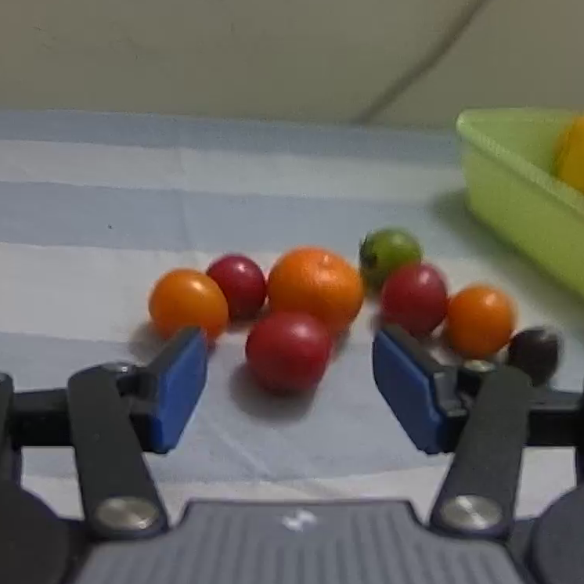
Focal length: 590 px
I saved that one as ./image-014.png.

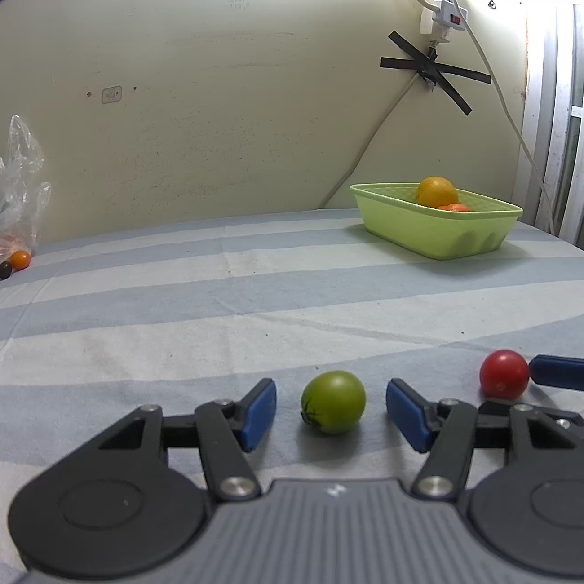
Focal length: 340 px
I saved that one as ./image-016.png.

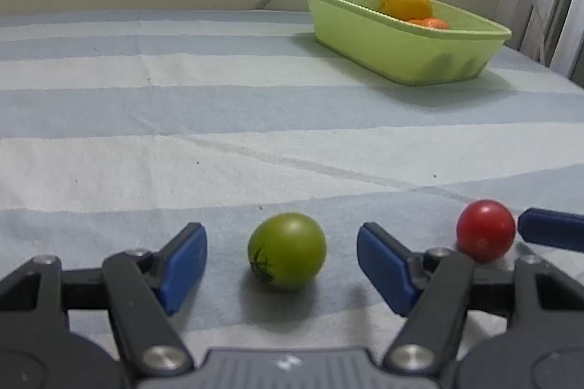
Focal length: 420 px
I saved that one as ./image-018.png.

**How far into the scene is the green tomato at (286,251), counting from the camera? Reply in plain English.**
141 mm from the camera.

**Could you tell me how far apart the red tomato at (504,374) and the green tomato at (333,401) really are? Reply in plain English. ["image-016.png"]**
Somewhere around 92 mm.

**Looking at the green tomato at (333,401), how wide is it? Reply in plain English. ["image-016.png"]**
Maybe 27 mm.

